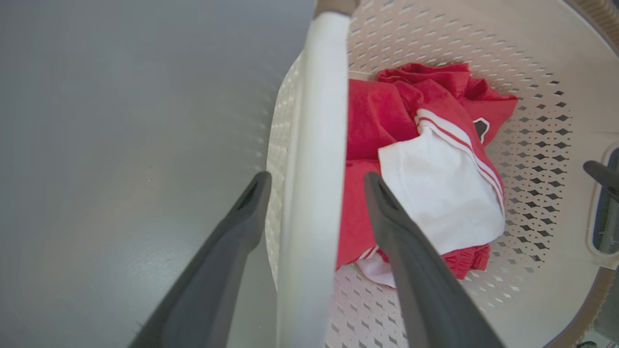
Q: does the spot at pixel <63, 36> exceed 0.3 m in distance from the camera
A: No
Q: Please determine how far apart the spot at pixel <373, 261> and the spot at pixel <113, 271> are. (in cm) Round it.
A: About 21 cm
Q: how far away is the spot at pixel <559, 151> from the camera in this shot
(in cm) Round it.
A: About 20 cm
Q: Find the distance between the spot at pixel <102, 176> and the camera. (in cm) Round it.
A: About 16 cm
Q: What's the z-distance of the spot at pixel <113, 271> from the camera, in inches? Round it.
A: About 7 in
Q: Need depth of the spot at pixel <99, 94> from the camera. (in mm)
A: About 154 mm
